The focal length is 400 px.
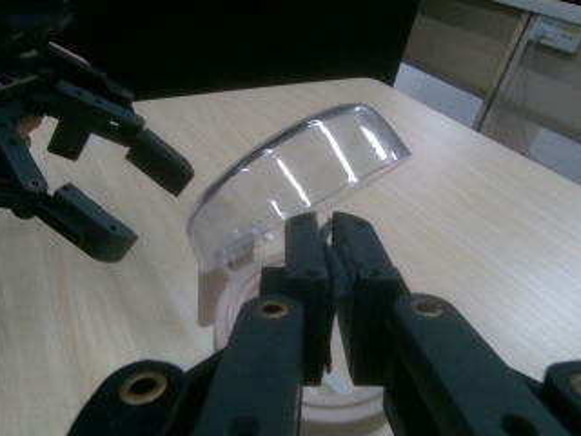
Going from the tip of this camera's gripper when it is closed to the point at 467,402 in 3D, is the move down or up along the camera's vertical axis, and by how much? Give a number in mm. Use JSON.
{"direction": "down", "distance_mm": 17}

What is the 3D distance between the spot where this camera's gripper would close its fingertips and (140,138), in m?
0.16

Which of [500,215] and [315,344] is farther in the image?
[500,215]

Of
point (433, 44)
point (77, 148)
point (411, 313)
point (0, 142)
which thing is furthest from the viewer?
point (433, 44)

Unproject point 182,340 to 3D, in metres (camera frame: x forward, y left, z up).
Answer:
(0.240, 0.066, -0.075)

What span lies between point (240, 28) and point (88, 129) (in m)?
0.83

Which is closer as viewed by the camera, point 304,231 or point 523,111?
point 304,231

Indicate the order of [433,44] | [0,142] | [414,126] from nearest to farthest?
[0,142] < [414,126] < [433,44]

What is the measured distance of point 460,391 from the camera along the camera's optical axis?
2.01 inches

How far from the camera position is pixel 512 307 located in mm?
300

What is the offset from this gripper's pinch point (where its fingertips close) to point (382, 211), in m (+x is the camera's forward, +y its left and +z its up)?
(0.263, -0.079, 0.012)

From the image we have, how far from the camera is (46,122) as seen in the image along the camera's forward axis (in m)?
0.42

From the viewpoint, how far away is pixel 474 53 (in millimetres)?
1589

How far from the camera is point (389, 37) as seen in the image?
1.27 m

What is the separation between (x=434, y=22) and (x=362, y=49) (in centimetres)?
66.2

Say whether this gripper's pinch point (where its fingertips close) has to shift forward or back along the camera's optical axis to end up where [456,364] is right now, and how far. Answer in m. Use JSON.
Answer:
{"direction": "back", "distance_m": 0.056}

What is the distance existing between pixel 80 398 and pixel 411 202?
31.7 cm

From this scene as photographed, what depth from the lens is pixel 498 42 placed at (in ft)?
4.96

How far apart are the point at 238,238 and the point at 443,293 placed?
233mm

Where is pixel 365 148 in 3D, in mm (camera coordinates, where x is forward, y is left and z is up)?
(129, -24, 23)

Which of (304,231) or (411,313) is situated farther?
(304,231)

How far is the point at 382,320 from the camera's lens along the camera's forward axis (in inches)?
2.97

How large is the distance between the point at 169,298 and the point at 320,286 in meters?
0.21

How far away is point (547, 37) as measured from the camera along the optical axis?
4.506 feet

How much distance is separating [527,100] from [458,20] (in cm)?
42.5

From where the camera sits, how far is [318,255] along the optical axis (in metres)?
0.09

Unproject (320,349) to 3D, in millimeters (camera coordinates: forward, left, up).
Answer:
(76, -6, -25)
